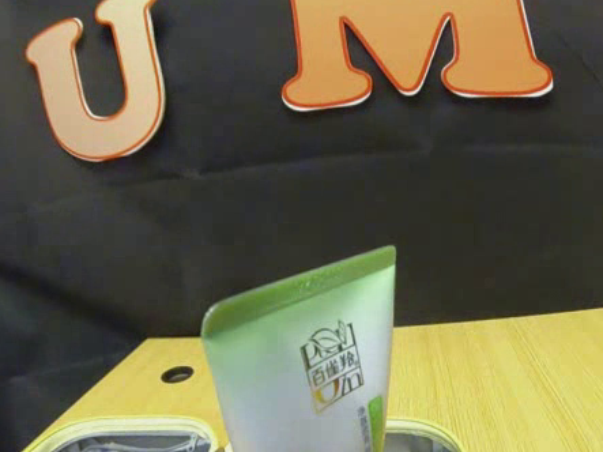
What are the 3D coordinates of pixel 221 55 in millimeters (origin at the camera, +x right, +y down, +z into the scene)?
(-115, -281, 577)

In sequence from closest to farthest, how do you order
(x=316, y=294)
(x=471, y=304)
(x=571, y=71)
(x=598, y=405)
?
(x=316, y=294), (x=598, y=405), (x=571, y=71), (x=471, y=304)

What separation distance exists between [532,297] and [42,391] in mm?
1009

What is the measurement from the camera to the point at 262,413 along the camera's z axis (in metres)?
0.086

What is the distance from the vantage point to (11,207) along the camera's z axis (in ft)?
2.345

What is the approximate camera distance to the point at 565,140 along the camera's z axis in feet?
1.788

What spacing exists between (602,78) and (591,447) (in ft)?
1.807

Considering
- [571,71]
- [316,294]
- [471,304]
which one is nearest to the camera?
[316,294]

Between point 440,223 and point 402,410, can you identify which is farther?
point 440,223

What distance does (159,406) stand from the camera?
576 millimetres

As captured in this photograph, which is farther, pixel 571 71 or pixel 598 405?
pixel 571 71

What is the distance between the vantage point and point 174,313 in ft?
2.533

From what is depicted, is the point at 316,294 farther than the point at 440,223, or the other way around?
the point at 440,223

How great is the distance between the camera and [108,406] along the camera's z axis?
1.920ft

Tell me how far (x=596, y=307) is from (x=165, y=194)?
0.752 m

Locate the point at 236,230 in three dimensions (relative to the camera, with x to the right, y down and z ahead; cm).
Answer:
(-10.3, 0.7, 68.2)

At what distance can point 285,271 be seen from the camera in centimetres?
69.7

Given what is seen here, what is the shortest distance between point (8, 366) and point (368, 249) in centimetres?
82.0

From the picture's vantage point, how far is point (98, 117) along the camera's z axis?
637mm

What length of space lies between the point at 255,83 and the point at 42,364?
0.785 metres

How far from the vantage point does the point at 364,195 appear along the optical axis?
622 mm

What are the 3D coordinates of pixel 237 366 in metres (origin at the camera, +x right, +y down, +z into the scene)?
(-0.013, 0.032, 0.083)

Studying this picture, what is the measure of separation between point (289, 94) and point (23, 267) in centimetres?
63.4
